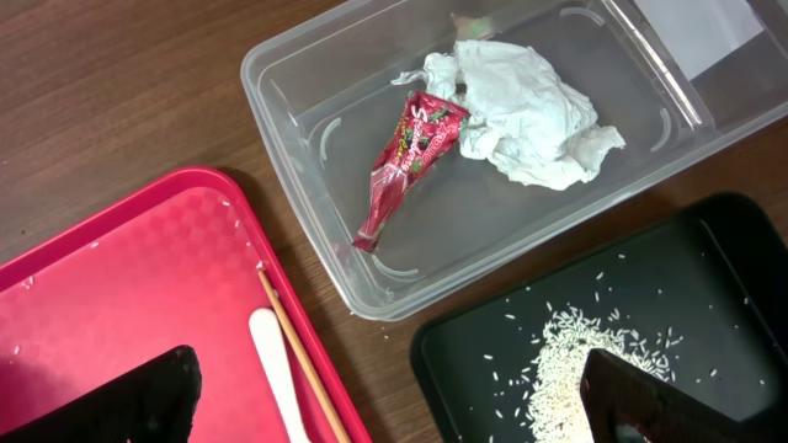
Q: By how much, and which way, is the white tissue at [534, 133] off to the side of the gripper?
A: 10 cm to the right
Q: Across and up/down, how far is the red snack wrapper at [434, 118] from where the TCP is pointing?
A: 3 cm to the right, 1 cm up
Q: What's the along-axis gap between the gripper tips and the red snack wrapper?
A: 25 cm
Q: Is the black tray at [704, 262] leftward or rightward of the gripper?
A: right
